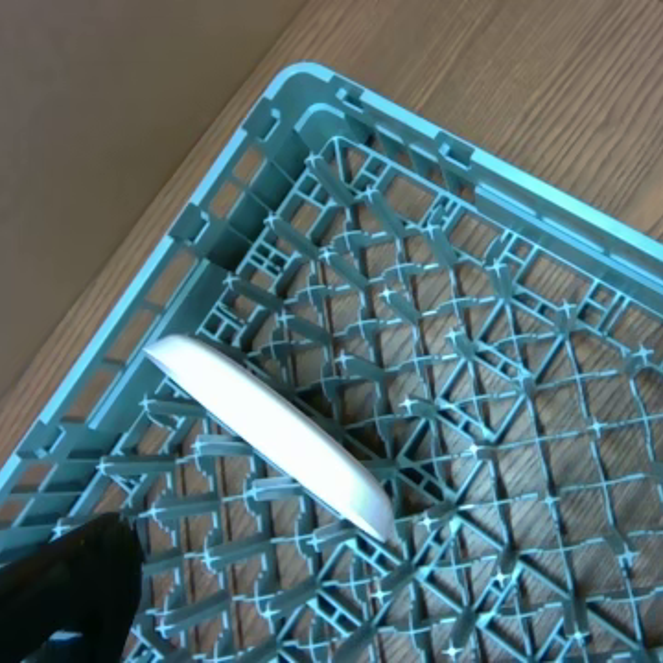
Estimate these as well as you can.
What is the projected distance from the fingertips to the teal plastic tray at (581, 398) along the approach direction? Round it.
=> 31 centimetres
Sideways distance, fingertips to the teal plastic tray at (581, 398)? Round it.
=> Right by 12 centimetres
